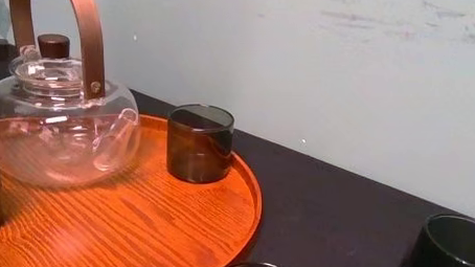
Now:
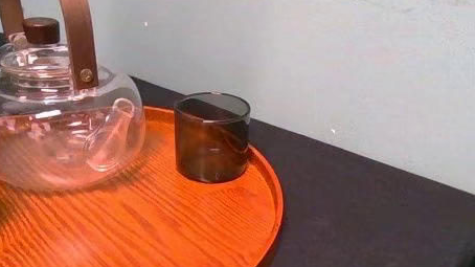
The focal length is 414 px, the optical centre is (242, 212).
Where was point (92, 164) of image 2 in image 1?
[96, 165]
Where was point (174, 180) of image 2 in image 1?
[165, 180]
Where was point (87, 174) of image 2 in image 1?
[89, 173]
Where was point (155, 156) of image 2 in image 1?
[147, 159]
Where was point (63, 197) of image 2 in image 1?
[68, 192]
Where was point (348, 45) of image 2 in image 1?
[318, 67]
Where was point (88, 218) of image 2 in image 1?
[92, 211]
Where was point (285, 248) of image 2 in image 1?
[263, 239]
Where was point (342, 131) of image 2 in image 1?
[312, 141]
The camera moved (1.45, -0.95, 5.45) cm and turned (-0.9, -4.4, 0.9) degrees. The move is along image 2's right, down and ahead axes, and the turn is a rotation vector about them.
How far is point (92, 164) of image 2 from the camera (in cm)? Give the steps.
Match in image 1: (96, 165)
Lens distortion: small
With the camera's turn undone = (96, 165) rotated by (0.9, 4.4, -0.9) degrees = (130, 162)
Shift in x = 130 - 92 = 38 px
Pixels from centre = 130 - 242 = -112 px
Depth = (focal length × move right - pixels from centre × move ahead) / shift = (414 × 1.45 - (-112) × 5.45) / 38 = (600.3 - (-610.4)) / 38 = 1210.7 / 38 = 31.9 cm
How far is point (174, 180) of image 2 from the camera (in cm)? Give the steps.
Match in image 1: (165, 180)
Lens distortion: small
With the camera's turn undone = (165, 180) rotated by (0.9, 4.4, -0.9) degrees = (197, 175)
Shift in x = 197 - 174 = 23 px
Pixels from centre = 197 - 242 = -45 px
Depth = (focal length × move right - pixels from centre × move ahead) / shift = (414 × 1.45 - (-45) × 5.45) / 23 = (600.3 - (-245.25)) / 23 = 845.55 / 23 = 36.8 cm
